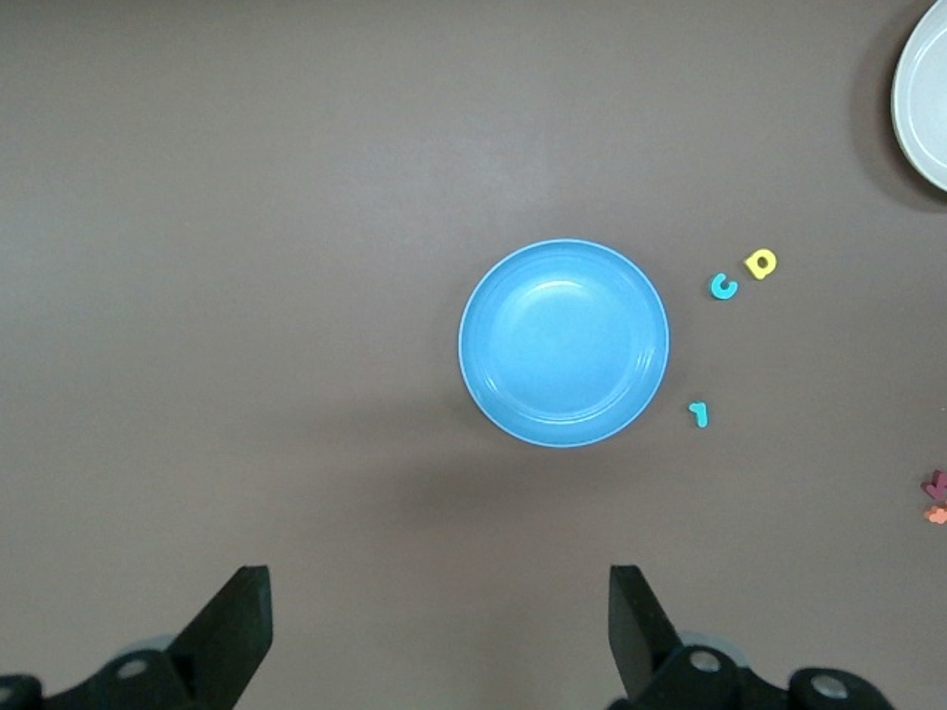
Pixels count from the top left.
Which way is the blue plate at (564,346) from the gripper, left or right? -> Right
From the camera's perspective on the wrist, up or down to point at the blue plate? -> Up
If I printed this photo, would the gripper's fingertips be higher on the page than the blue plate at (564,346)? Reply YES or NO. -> NO
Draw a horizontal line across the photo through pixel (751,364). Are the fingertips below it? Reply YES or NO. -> YES
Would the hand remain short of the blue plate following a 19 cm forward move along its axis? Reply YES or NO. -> YES
